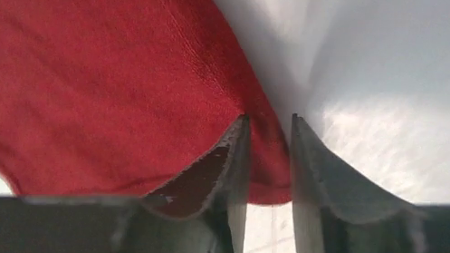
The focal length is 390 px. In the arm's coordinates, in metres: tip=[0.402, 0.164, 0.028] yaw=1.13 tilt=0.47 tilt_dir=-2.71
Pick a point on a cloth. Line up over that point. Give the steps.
Cloth: pixel (66, 55)
Going straight down, the gripper lands at: (277, 110)
Gap right in the picture ≈ -0.100 m
Gap up in the picture ≈ 0.007 m
Picture right, in the arm's axes = (cos(yaw), sin(yaw)) = (cos(1.13), sin(1.13)) = (0.427, 0.904)
Picture up, in the arm's axes = (-sin(yaw), cos(yaw)) = (-0.904, 0.427)
Move = gap right × picture right + gap up × picture up = -0.100 × (0.427, 0.904) + 0.007 × (-0.904, 0.427) = (-0.049, -0.087) m
Goal = tip + move = (0.402, 0.164) + (-0.049, -0.087) = (0.353, 0.077) m
Distance to move = √((-0.049)² + (-0.087)²) = 0.100 m
Lined up to begin with (within 0.02 m)? 0.100 ≥ 0.02, so no
